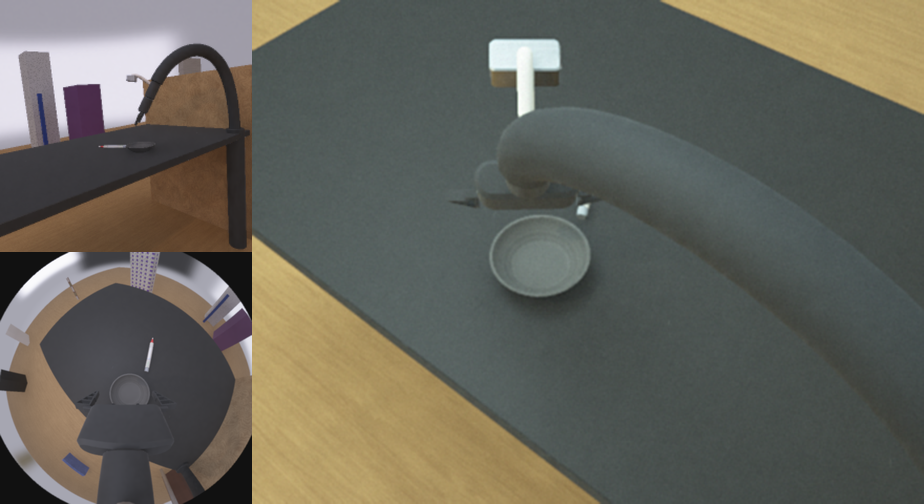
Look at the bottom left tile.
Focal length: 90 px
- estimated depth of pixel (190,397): 0.274 metres
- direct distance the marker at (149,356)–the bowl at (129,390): 0.135 metres
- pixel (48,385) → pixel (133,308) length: 1.481 metres
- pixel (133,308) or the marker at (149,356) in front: the marker at (149,356)
